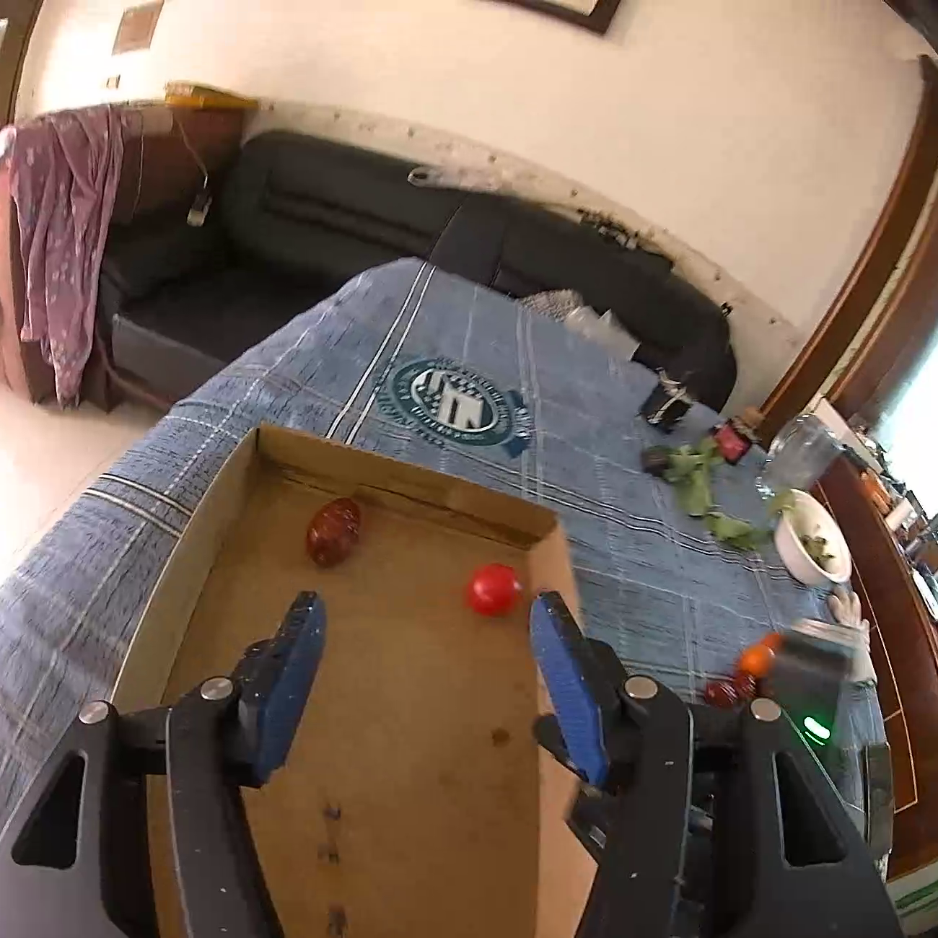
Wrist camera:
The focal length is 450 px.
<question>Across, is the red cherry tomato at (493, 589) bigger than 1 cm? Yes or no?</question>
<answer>yes</answer>
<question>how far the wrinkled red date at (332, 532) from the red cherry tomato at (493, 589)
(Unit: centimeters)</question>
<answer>~9.6 cm</answer>
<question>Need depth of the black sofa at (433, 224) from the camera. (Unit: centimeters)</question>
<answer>~115.1 cm</answer>
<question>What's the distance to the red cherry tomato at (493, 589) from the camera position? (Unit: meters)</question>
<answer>~0.248 m</answer>
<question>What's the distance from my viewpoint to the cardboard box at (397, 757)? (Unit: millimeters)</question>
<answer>~179 mm</answer>
